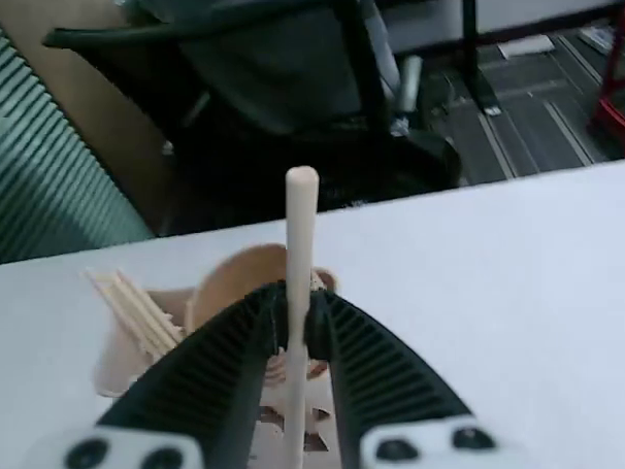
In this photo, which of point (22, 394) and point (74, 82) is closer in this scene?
point (22, 394)

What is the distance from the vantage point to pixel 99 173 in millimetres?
1198

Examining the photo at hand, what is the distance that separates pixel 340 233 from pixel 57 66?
0.910m

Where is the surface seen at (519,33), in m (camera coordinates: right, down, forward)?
(1.024, -0.996, 2.295)

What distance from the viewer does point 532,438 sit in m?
0.335

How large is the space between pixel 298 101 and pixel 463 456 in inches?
30.40

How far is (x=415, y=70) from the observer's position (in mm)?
989

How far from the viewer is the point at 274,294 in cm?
13.4

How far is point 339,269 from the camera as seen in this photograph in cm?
49.4

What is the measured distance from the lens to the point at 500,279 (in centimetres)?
43.4

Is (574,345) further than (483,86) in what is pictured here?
No

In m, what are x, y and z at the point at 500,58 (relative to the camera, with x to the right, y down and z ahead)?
(0.892, -0.836, 2.196)

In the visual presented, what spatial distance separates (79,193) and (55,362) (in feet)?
2.395

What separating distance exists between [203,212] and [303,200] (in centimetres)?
93.9

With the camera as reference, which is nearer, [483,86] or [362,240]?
[362,240]

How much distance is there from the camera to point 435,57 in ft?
7.472

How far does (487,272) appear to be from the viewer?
1.454ft

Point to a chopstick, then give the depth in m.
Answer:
(301, 206), 0.122 m
